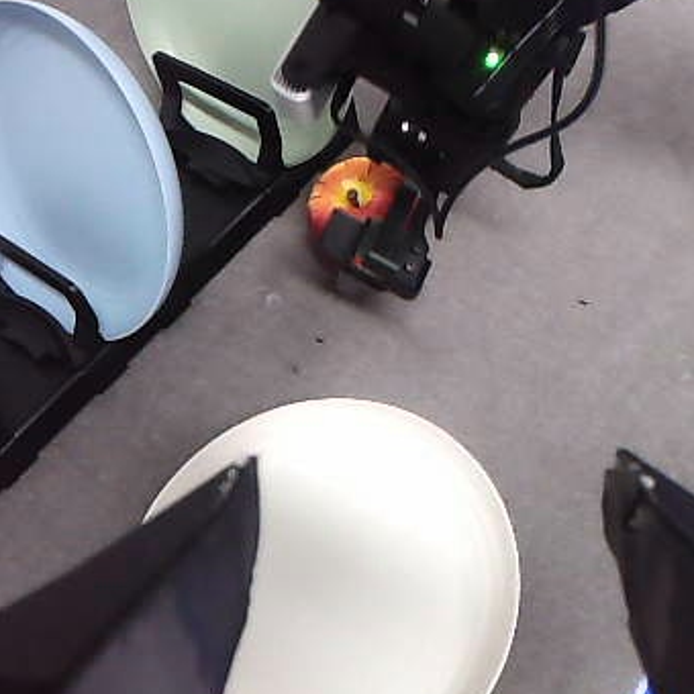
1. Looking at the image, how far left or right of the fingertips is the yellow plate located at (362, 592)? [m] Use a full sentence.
In the left-right direction, the yellow plate located at (362, 592) is displaced from the claw by 0.038 m left.
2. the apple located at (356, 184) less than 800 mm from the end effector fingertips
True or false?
True.
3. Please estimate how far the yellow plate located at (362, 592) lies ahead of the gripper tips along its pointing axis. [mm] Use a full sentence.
The fingertips would draw even with the yellow plate located at (362, 592) after a forward move of 282 mm.
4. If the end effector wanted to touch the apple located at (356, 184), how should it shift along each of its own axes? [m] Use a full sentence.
The TCP reaches the apple located at (356, 184) after a tool-frame translation of 0.048 m left, 0.060 m down and 0.434 m forward.
